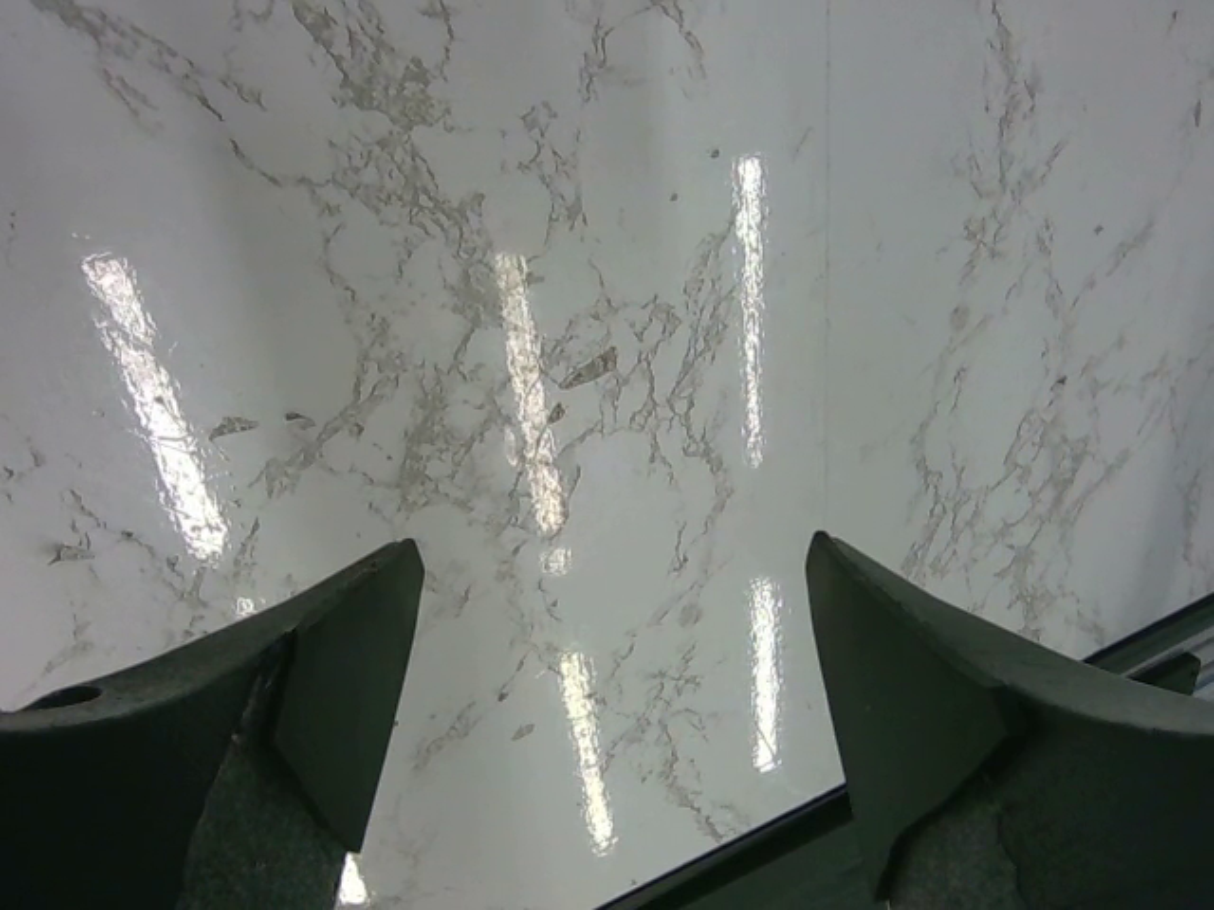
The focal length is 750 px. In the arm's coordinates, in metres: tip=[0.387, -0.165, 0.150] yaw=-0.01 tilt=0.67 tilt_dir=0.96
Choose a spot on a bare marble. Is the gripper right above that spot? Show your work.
Bare marble: at (571, 285)
Spot straight below the gripper: (457, 396)
Error right in the picture ~ 0.045 m
Error up in the picture ~ 0.037 m
Picture right, in the arm's axes = (cos(yaw), sin(yaw)) = (cos(-0.01), sin(-0.01)) = (1.000, -0.010)
Picture up, in the arm's axes = (-sin(yaw), cos(yaw)) = (0.010, 1.000)
Move = error right * picture right + error up * picture up = 0.045 * (1.000, -0.010) + 0.037 * (0.010, 1.000) = (0.045, 0.037) m
Target = tip + move = (0.387, -0.165) + (0.045, 0.037) = (0.432, -0.128) m
Distance to move = sqrt(0.045**2 + 0.037**2) = 0.058 m
Lined up (within 0.02 m)? 0.058 >= 0.02, so no
